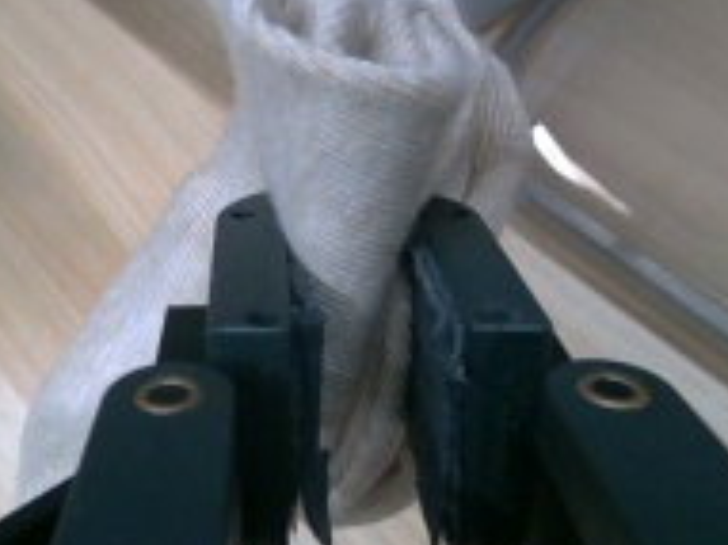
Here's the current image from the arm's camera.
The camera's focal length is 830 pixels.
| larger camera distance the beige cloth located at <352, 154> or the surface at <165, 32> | the surface at <165, 32> |
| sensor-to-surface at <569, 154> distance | 8.2 in |
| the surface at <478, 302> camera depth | 2.8 in |
